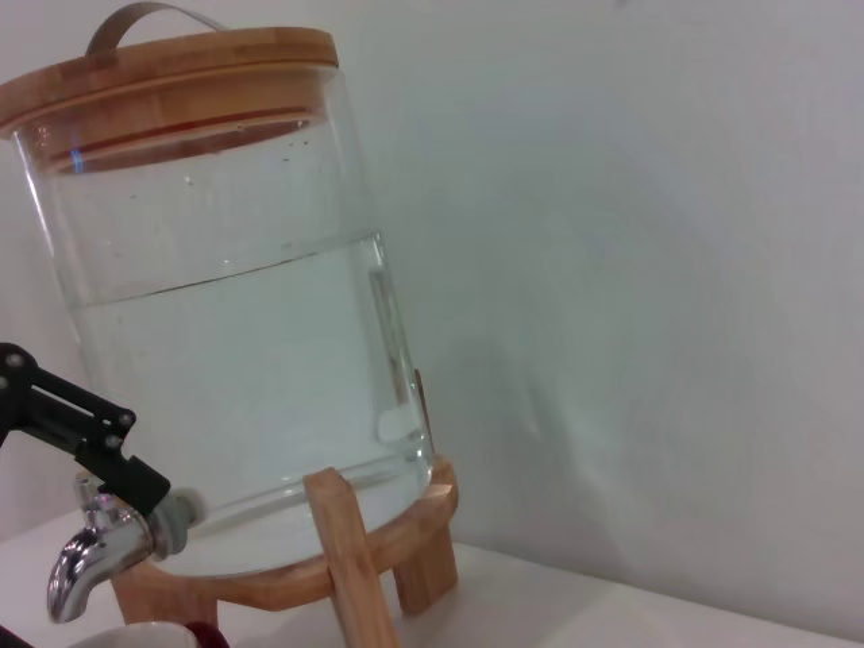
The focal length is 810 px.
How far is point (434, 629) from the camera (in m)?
0.479
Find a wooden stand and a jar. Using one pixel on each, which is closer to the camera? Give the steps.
Wooden stand: at (412, 546), depth ≈ 36.9 cm
Jar: at (193, 161), depth ≈ 32.8 cm
Comparison: 32.8 < 36.9
Answer: jar
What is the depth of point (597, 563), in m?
0.497
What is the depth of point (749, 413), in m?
0.400
